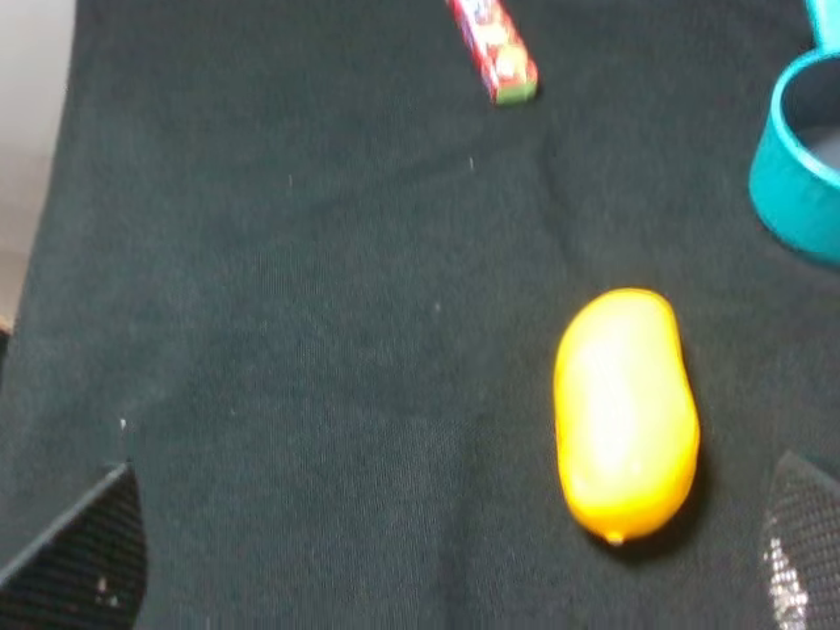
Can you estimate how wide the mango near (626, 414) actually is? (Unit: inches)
~2.3 inches

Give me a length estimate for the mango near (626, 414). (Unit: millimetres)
~116 millimetres

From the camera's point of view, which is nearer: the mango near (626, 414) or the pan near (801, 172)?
the mango

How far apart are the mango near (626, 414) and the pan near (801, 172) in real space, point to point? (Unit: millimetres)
~161 millimetres

